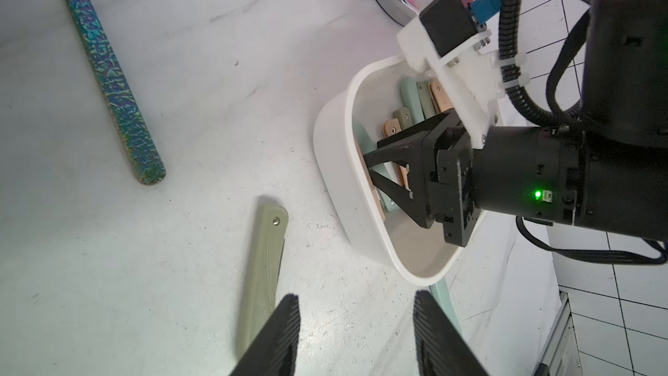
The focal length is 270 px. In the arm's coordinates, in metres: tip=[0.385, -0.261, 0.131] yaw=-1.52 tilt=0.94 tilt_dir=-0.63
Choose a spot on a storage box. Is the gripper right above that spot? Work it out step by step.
Storage box: pixel (332, 167)
Where the gripper would land: (347, 303)
Offset right in the image ~ 0.051 m (as if seen from straight overhead; perspective puts the point's pixel left of the landing spot)
Offset up in the image ~ 0.060 m
Image right, in the arm's axes = (cos(yaw), sin(yaw)) = (cos(-1.52), sin(-1.52)) = (0.051, -0.999)
Image up, in the arm's axes = (-sin(yaw), cos(yaw)) = (0.999, 0.051)
Move = offset right * image right + offset up * image up = 0.051 * (0.051, -0.999) + 0.060 * (0.999, 0.051) = (0.063, -0.048) m
Goal = tip + move = (0.385, -0.261) + (0.063, -0.048) = (0.448, -0.309) m
Distance to move = sqrt(0.063**2 + (-0.048)**2) = 0.079 m
Lined up (within 0.02 m)? 0.079 >= 0.02, so no
